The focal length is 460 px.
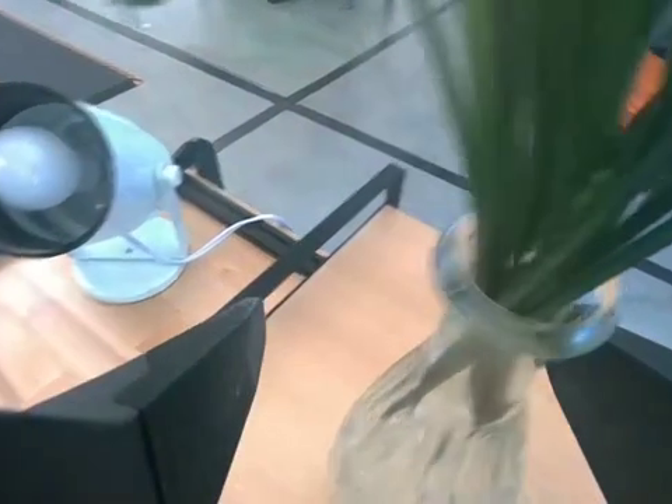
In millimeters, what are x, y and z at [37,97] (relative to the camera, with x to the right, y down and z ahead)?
(-191, -99, 293)

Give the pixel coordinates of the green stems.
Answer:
(567, 168)

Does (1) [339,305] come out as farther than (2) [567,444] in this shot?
Yes

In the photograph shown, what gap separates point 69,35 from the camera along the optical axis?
2.45 meters

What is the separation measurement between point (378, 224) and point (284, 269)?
0.218 feet

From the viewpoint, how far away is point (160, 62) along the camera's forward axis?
7.515 ft

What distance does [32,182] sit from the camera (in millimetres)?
295

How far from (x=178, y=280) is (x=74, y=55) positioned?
7.795 ft

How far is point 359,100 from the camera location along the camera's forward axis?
2.18 metres

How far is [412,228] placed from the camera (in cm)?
28.5

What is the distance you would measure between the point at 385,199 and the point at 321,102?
1976mm

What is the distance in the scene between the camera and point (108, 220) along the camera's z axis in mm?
306

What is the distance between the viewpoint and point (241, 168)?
5.880ft

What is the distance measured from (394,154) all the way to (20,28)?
2150 mm

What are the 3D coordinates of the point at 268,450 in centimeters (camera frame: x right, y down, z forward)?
(-2.9, 8.5, 19.4)

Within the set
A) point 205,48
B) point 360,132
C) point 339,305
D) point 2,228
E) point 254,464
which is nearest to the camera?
point 254,464

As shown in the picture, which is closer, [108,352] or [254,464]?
[254,464]

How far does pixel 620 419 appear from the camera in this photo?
0.247ft
